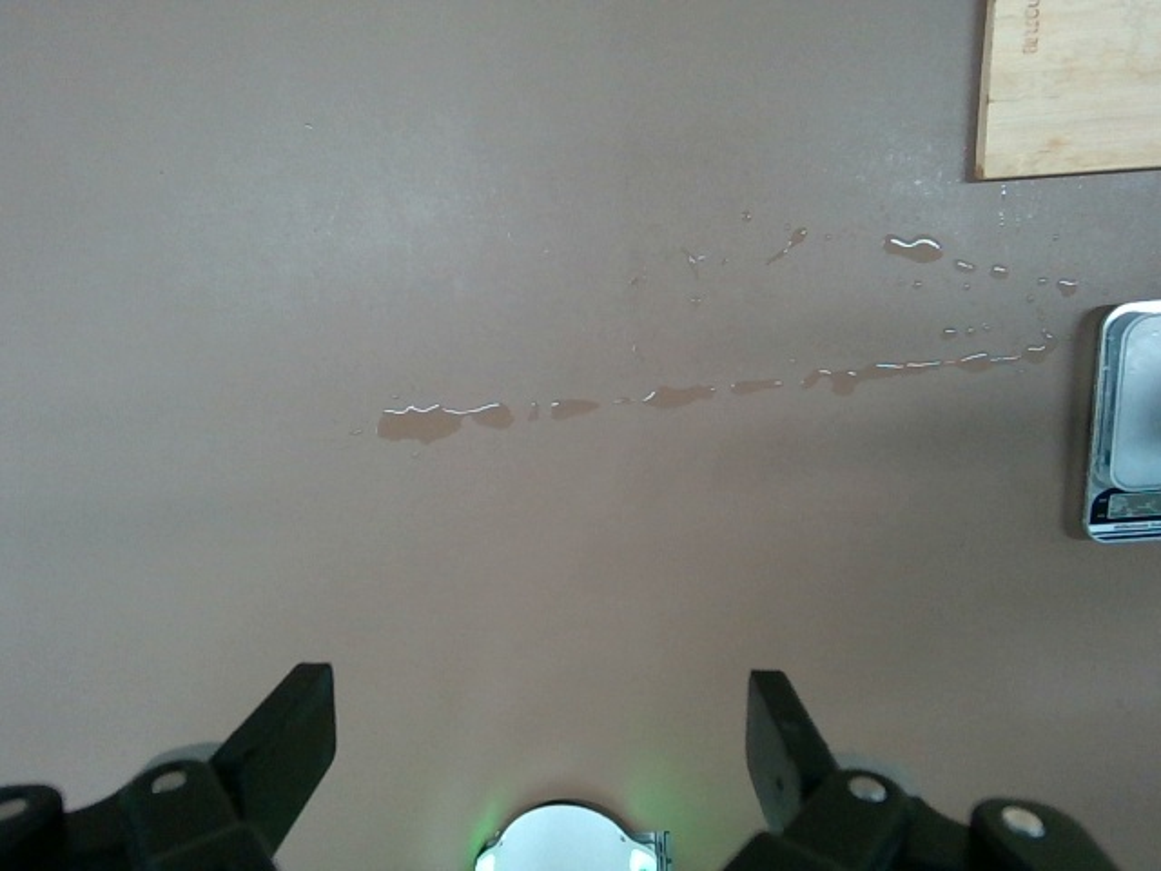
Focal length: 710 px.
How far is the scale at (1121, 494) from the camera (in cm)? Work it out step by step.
Actual span ~ 20.0 cm
Edges: (1121, 305), (1121, 541)
Span in pixels = 541 - 305 = 236 px
Distance = focal length * actual span / span in pixels = 710 * 20.0 / 236 = 60.2 cm
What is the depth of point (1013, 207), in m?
0.55
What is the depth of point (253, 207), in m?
0.58
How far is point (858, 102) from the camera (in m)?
0.54
